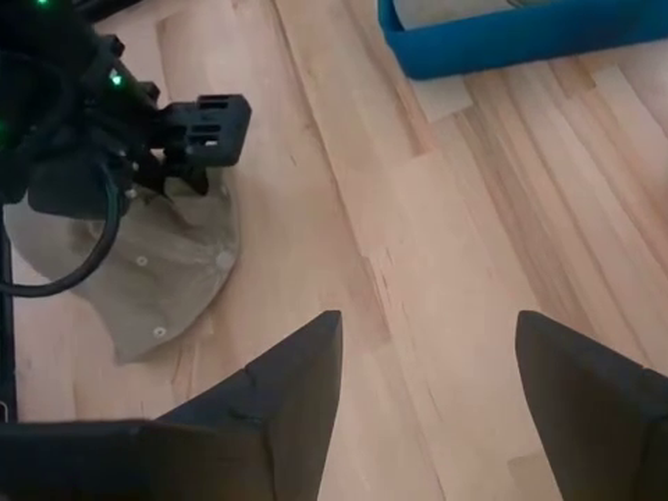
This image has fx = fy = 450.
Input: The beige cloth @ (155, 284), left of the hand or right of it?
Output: left
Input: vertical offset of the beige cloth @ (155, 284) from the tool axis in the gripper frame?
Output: 9.9 cm down.
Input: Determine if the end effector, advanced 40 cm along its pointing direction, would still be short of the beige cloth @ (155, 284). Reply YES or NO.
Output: NO.
